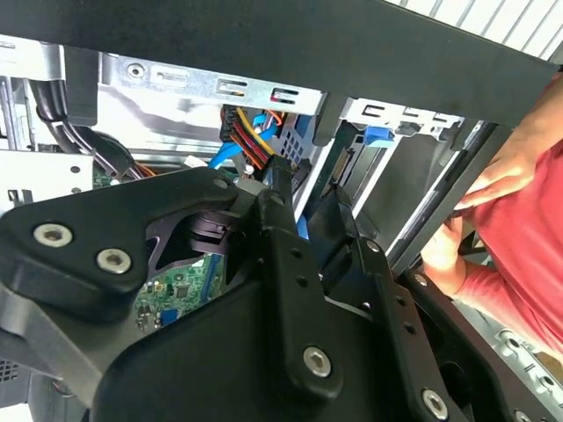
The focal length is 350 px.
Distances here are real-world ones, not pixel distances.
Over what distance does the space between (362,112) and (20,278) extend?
0.463 ft

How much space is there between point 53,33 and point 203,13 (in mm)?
42

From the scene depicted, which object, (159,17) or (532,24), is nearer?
(159,17)

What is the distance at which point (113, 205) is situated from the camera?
8.3 cm

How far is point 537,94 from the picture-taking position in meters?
0.193

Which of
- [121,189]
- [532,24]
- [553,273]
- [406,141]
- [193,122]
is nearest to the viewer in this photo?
[121,189]

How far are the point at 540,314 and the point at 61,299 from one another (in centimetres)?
86.5

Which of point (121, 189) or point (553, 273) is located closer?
point (121, 189)

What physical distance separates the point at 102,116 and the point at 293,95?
0.213 m

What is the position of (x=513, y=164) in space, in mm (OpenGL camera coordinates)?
(313, 58, -463)

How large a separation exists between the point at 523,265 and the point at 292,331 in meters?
0.807

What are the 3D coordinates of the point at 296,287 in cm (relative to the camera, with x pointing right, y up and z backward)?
(0.4, -1.8, -8.2)

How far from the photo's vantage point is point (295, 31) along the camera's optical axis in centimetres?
12.0

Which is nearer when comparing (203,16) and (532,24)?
(203,16)

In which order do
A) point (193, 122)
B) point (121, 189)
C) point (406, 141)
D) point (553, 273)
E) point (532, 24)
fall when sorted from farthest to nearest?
point (553, 273)
point (532, 24)
point (193, 122)
point (406, 141)
point (121, 189)

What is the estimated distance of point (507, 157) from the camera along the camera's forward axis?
0.465 metres

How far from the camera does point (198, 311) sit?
2.90 inches

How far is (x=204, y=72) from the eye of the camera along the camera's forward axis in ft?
0.396

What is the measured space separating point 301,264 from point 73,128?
12.7 centimetres

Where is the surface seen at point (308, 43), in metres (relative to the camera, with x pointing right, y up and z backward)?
(0.010, 0.059, -0.125)

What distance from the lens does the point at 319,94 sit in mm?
145

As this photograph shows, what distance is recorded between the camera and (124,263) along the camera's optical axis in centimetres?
7.0

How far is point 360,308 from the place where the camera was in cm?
10.1
